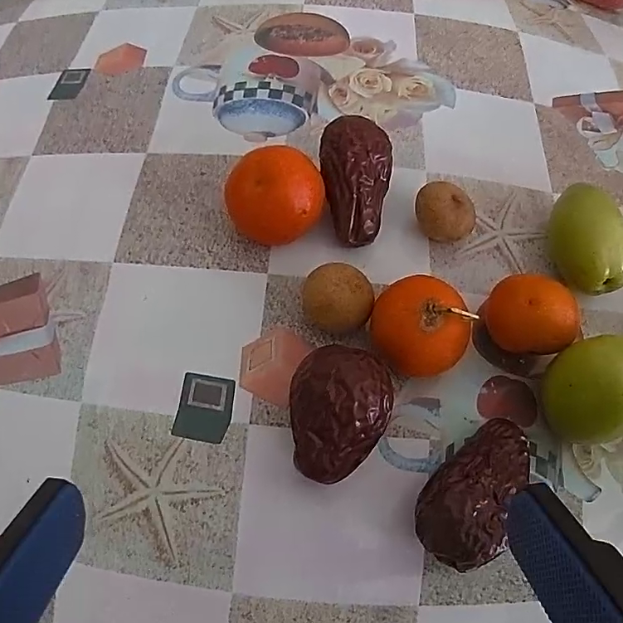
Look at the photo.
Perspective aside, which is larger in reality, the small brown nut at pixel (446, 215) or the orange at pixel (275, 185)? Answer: orange
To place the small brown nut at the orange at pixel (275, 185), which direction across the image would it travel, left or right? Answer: left
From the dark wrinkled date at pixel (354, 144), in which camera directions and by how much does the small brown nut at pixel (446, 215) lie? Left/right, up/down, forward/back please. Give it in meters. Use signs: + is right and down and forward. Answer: +0.037, +0.027, +0.003
